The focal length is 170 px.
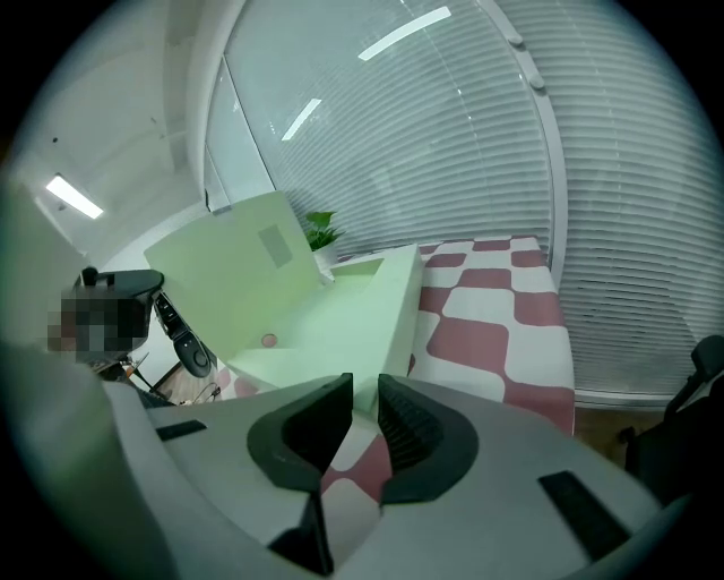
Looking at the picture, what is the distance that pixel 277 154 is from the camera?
0.66 m

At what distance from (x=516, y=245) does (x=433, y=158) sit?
0.30 meters

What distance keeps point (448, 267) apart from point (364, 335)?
26.1 centimetres

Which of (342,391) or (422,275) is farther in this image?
(422,275)

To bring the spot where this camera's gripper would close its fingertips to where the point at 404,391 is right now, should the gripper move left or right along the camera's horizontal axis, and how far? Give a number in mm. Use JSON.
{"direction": "right", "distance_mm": 28}

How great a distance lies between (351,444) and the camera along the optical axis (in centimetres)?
12.2

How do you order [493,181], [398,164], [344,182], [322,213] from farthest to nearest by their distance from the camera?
[344,182], [322,213], [398,164], [493,181]

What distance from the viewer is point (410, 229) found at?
53.2 cm

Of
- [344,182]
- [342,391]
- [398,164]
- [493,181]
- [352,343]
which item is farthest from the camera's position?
[344,182]

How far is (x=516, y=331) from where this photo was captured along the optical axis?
0.15 m

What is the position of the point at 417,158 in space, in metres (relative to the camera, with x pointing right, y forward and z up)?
(0.145, 0.385, 0.359)

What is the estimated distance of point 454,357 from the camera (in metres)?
0.16

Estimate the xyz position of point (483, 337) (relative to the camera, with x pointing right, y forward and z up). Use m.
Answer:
(0.134, 0.167, -0.052)

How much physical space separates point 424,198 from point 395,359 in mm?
470

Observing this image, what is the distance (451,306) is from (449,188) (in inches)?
13.68

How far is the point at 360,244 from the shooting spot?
2.320 feet

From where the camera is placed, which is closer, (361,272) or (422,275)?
(422,275)

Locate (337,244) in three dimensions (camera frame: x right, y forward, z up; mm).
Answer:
(-127, 796, 222)

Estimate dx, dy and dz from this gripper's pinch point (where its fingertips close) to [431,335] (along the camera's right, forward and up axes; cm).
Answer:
(9.1, 9.5, -0.3)

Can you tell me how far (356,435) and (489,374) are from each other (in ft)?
0.44

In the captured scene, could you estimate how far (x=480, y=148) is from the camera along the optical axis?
0.28 m

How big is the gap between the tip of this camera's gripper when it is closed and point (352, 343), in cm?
4.0

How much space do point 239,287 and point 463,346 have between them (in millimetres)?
336

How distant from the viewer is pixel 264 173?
31.49 inches

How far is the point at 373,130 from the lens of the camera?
0.40m

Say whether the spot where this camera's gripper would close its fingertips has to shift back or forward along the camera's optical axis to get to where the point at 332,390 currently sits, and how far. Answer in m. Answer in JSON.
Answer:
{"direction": "back", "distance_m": 0.021}
